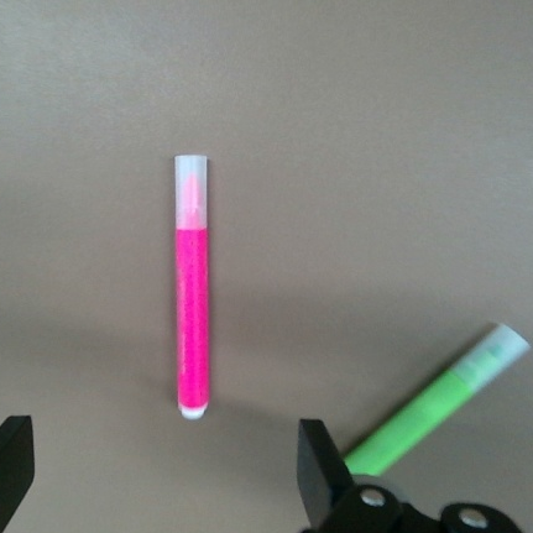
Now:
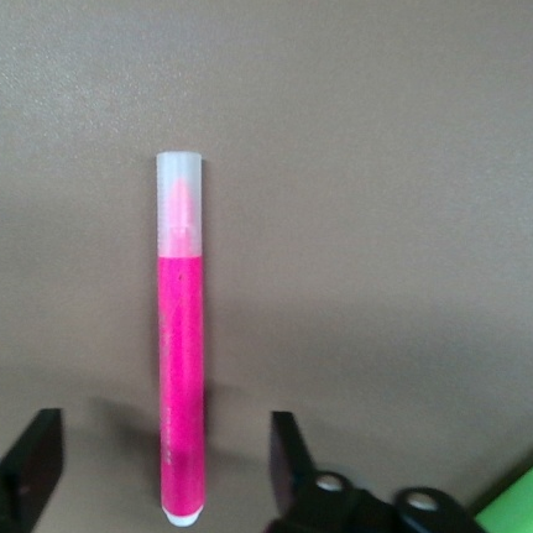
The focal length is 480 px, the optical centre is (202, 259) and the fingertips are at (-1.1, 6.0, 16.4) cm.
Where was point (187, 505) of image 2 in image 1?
[196, 401]
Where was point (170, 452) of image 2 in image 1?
[184, 366]
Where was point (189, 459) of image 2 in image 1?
[197, 371]
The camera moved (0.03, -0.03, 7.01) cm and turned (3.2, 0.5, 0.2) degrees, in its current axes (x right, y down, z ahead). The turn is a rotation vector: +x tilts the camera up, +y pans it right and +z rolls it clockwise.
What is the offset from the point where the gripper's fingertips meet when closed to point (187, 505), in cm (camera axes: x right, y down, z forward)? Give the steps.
In image 1: (196, 401)
Lens distortion: small
Without the rotation = (196, 401) rotated by (-3.2, -0.5, -0.2) degrees = (192, 431)
Shift in y = 431 - 505 = -74 px
Pixels from centre = 431 - 259 = 172 px
Depth = (focal length × move down - pixels from centre × move ahead) / shift = (480 × (-0.03) - 172 × 7.01) / (-74) = (-14.4 - 1205.72) / (-74) = -1220.12 / (-74) = 16.5 cm
Right of the camera = (x - centre x) × depth / focal length = (187 - 202) × 16.5 / 480 = -0.5 cm
Down from the camera = (y - centre y) × depth / focal length = (505 - 259) × 16.5 / 480 = 8.5 cm
Offset = (right, down, depth) - fingertips = (-0.5, 8.5, 16.5) - (-1.1, 6.0, 16.4) = (0.6, 2.5, 0.1) cm
Would closing now pinch that exact spot? no
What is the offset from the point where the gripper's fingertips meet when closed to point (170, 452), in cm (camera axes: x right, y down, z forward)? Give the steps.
In image 1: (184, 366)
Lens distortion: small
Without the rotation = (184, 366) rotated by (-3.2, -0.5, -0.2) degrees = (180, 395)
Shift in y = 395 - 452 = -57 px
Pixels from centre = 395 - 259 = 136 px
Depth = (focal length × move down - pixels from centre × move ahead) / shift = (480 × (-0.03) - 136 × 7.01) / (-57) = (-14.4 - 953.36) / (-57) = -967.76 / (-57) = 17.0 cm
Right of the camera = (x - centre x) × depth / focal length = (170 - 202) × 17.0 / 480 = -1.1 cm
Down from the camera = (y - centre y) × depth / focal length = (452 - 259) × 17.0 / 480 = 6.8 cm
Offset = (right, down, depth) - fingertips = (-1.1, 6.8, 17.0) - (-1.1, 6.0, 16.4) = (0.0, 0.8, 0.6) cm
Would closing now pinch that exact spot? maybe
